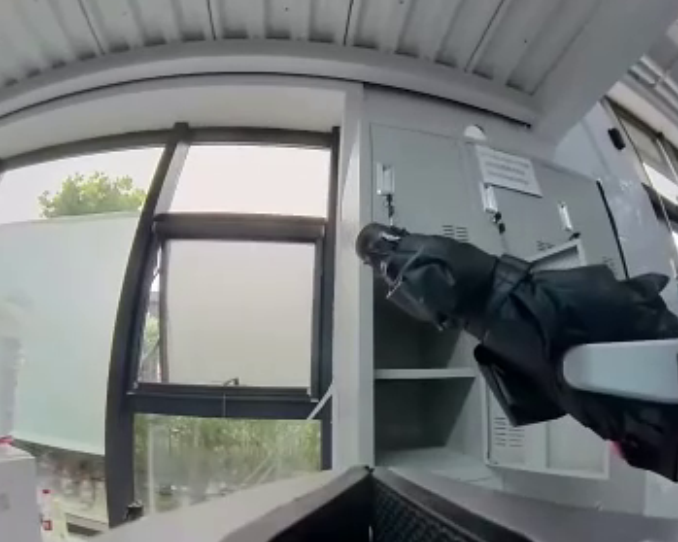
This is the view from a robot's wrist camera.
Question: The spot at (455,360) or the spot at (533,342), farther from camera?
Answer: The spot at (455,360).

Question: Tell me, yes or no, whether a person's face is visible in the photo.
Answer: No, there is no person's face visible.

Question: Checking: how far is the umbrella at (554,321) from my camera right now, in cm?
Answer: 14.0 cm.

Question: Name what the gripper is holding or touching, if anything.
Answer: A folded black umbrella

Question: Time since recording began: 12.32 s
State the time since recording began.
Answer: The time since recording began is 12.32 s.

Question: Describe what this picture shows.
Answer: A folded black umbrella is held in front of grey metal lockers, with dark-framed windows to the left and greenery visible outside.

